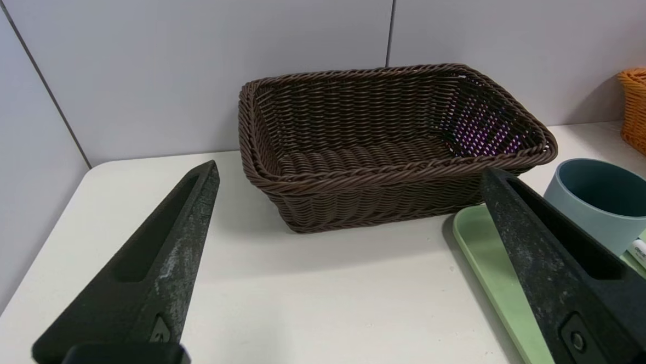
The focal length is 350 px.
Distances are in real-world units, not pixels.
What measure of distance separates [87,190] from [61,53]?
15.9cm

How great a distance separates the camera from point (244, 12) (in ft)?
1.246

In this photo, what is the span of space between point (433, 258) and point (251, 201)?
0.211 metres

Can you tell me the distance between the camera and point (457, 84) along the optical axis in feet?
1.489

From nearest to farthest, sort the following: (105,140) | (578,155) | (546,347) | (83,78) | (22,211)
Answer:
(546,347)
(22,211)
(83,78)
(105,140)
(578,155)

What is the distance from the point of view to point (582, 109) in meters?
0.534

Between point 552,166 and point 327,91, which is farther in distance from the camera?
point 552,166

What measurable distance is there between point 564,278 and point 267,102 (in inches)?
15.17

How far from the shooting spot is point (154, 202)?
416mm

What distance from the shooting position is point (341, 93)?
0.440 m

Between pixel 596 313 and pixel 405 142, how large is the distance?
1.395 ft

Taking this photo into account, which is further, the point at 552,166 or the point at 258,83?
the point at 552,166

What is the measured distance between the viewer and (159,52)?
39.3cm

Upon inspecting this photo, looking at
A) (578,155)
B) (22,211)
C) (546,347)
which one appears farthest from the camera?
(578,155)

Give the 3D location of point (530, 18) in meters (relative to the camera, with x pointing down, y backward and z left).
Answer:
(-0.199, -0.430, -0.254)

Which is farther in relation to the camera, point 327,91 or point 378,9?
point 327,91

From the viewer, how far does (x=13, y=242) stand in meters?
0.332

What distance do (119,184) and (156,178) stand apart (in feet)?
0.148

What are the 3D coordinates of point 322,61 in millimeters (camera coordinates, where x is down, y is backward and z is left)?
(-145, -427, 1)

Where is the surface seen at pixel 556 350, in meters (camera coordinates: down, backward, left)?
(0.040, -0.084, -0.056)

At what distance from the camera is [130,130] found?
450 mm

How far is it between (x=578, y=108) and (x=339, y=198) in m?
0.445

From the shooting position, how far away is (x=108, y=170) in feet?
1.514
